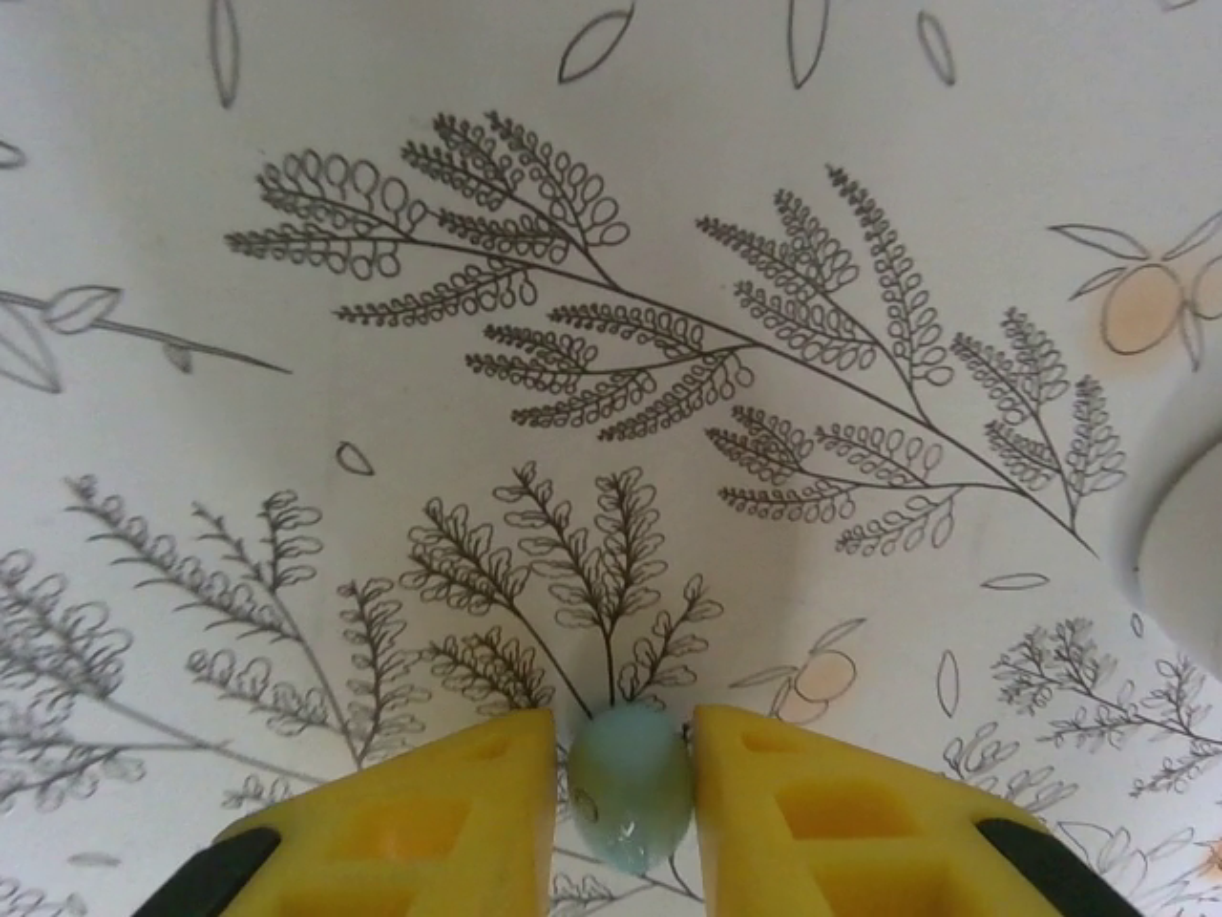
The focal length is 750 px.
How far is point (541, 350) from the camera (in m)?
0.073
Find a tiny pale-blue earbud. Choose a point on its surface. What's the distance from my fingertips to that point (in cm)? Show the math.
Where the fingertips would meet: at (626, 742), depth ≈ 9.3 cm
Tiny pale-blue earbud: at (632, 788), depth ≈ 8.9 cm
Forward = object depth - fingertip depth = 8.9 - 9.3 = -0.4 cm
Right of the fingertips ≈ 0.1 cm
Down from the fingertips ≈ 0.4 cm
Distance = √(forward² + right² + down²) = √((-0.4)² + 0.1² + 0.4²) = 0.6 cm
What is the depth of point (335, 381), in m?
0.069
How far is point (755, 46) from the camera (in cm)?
6.5
